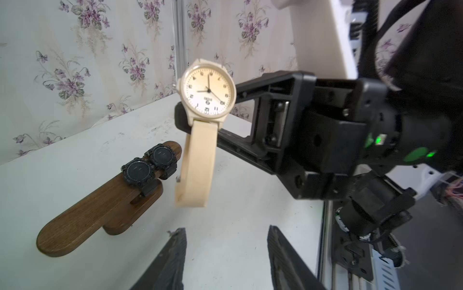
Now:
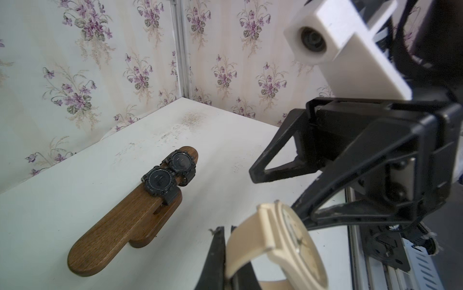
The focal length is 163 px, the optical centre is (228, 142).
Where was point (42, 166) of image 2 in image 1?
[30, 148]
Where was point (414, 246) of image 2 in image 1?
[381, 257]
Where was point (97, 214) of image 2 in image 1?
[77, 199]
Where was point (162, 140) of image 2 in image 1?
[152, 133]
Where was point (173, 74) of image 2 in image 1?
[171, 68]
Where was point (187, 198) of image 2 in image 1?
[170, 193]
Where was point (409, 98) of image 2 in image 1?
moved
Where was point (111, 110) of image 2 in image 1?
[104, 98]
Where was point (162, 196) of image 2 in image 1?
[139, 187]
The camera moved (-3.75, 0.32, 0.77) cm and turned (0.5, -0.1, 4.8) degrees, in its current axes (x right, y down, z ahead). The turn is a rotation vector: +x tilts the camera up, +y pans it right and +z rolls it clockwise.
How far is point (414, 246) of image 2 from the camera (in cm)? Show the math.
Match in image 1: (381, 257)
Lens distortion: small, but non-square pixels can throw off triangulation
Depth ≈ 31.7 cm
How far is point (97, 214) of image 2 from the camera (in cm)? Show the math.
Match in image 1: (77, 199)
Lens distortion: small, but non-square pixels can throw off triangulation
Depth ≈ 33.7 cm
